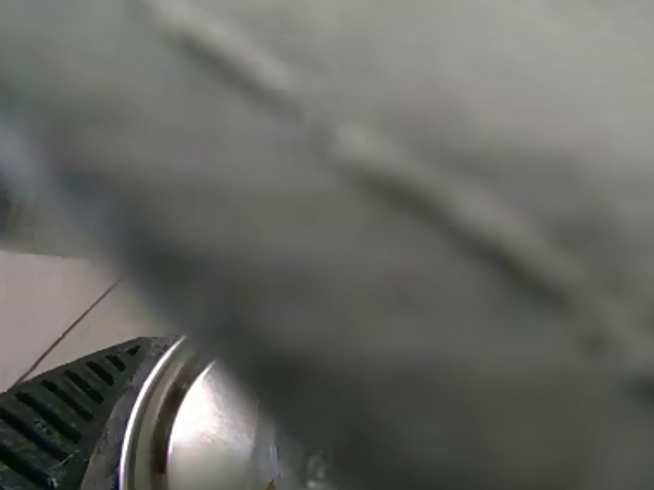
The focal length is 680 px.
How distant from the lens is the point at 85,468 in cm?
8.5

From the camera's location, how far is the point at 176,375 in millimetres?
90

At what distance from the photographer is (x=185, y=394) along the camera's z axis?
0.295 ft

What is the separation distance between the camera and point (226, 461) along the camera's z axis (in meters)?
0.09

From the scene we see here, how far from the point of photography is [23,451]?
8.6cm

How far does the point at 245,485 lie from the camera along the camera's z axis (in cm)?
8.7

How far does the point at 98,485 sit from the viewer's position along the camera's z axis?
0.08 metres
